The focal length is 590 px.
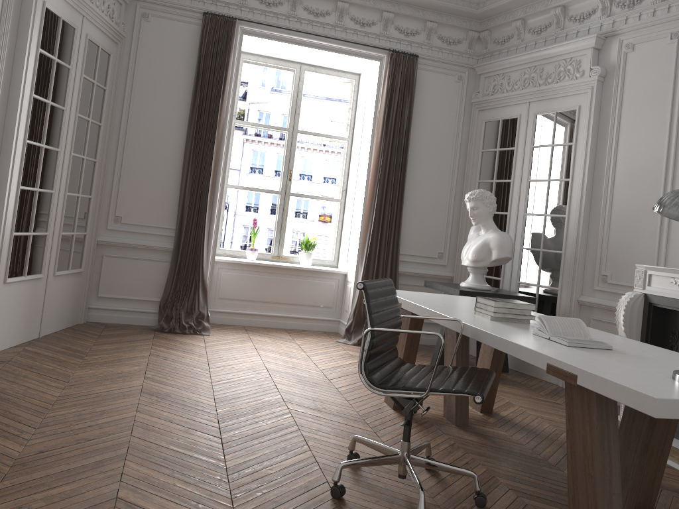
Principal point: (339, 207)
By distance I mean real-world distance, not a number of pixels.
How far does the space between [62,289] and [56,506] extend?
3150 millimetres

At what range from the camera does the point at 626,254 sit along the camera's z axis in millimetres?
4843

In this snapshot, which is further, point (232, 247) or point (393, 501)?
point (232, 247)

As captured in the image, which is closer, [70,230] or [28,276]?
[28,276]

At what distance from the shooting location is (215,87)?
229 inches

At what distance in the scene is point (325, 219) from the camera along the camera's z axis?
974 centimetres

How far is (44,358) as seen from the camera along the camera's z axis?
13.5 feet

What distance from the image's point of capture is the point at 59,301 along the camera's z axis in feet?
16.3

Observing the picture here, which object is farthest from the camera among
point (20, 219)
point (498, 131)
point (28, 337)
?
point (498, 131)

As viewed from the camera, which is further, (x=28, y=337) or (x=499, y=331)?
(x=28, y=337)

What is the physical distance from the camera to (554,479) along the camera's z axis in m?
2.98

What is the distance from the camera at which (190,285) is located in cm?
569

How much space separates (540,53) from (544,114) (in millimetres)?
607

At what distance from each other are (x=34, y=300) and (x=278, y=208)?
293 cm

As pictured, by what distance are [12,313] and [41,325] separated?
0.46 m

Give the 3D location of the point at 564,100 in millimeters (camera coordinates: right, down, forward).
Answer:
(2111, -1000, 5497)

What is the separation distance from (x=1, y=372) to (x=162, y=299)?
201 centimetres

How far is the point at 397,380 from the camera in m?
2.54

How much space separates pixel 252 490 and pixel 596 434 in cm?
139

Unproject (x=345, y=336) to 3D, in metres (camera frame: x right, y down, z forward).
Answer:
(0.06, 1.34, 6.05)

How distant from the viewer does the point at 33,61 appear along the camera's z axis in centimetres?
415

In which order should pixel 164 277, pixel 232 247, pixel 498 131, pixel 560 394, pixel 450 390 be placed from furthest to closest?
pixel 232 247 > pixel 498 131 > pixel 164 277 > pixel 560 394 > pixel 450 390

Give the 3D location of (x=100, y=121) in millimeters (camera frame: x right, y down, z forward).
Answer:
(-2183, -779, 5352)
